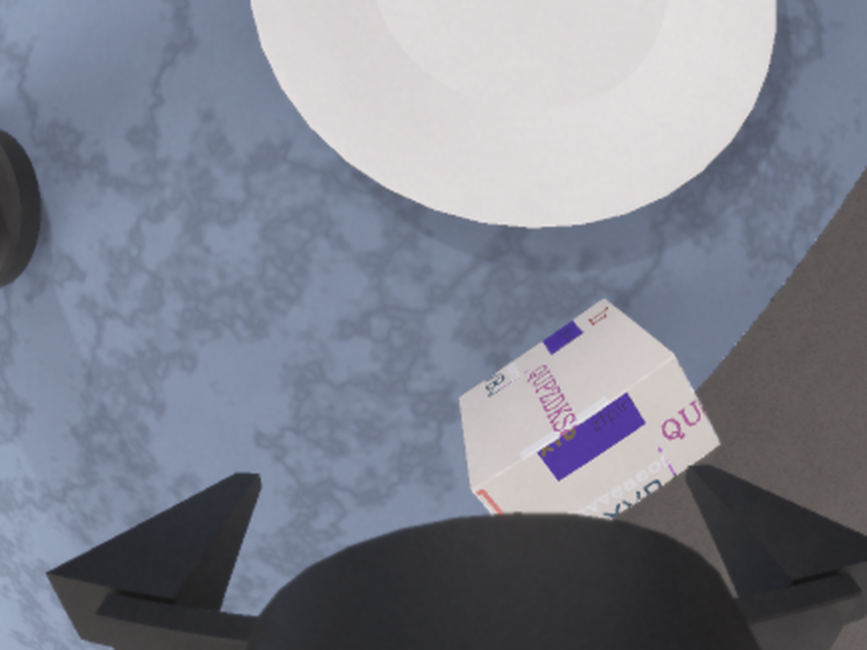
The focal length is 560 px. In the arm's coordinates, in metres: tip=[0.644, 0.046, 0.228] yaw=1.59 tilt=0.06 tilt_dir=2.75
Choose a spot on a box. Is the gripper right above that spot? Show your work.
Box: at (583, 422)
Spot straight below the gripper: (452, 316)
Error right in the image ≈ 0.040 m
Error up in the image ≈ -0.015 m
Image right, in the arm's axes = (cos(yaw), sin(yaw)) = (cos(1.59), sin(1.59)) = (-0.019, 1.000)
Image up, in the arm's axes = (-sin(yaw), cos(yaw)) = (-1.000, -0.019)
Move = error right · image right + error up · image up = 0.040 · (-0.019, 1.000) + (-0.015) · (-1.000, -0.019) = (0.014, 0.040) m
Goal = tip + move = (0.644, 0.046) + (0.014, 0.040) = (0.658, 0.086) m
Length of the move = √(0.014² + 0.040²) = 0.042 m
Lined up (within 0.02 m)? 0.042 ≥ 0.02, so no
